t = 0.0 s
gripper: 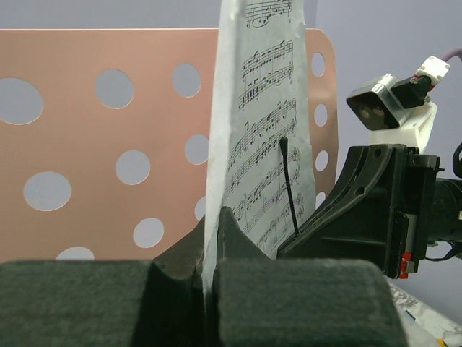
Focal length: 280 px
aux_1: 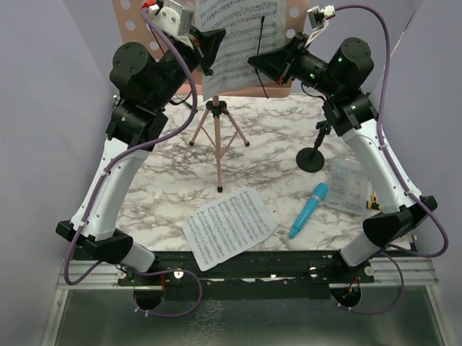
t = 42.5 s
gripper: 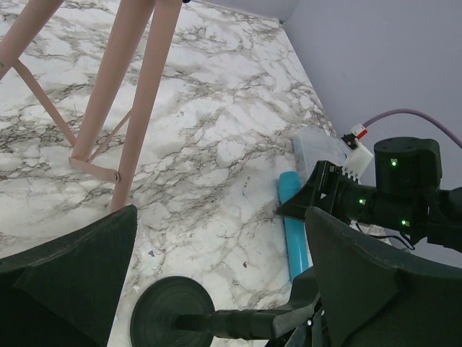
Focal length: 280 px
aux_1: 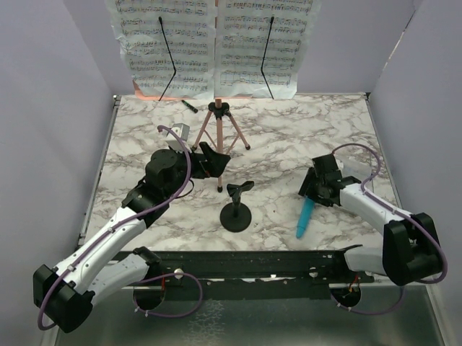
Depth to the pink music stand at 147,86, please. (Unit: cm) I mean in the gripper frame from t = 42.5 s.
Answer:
About 18.2 centimeters
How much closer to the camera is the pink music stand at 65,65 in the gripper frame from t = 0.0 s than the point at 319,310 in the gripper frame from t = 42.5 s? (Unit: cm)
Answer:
5.9 centimeters
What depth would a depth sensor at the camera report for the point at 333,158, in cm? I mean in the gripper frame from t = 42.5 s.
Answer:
About 64.1 centimeters
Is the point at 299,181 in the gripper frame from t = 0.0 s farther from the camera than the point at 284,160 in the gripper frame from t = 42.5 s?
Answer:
No
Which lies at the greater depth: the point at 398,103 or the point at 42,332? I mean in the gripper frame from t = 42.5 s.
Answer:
The point at 398,103
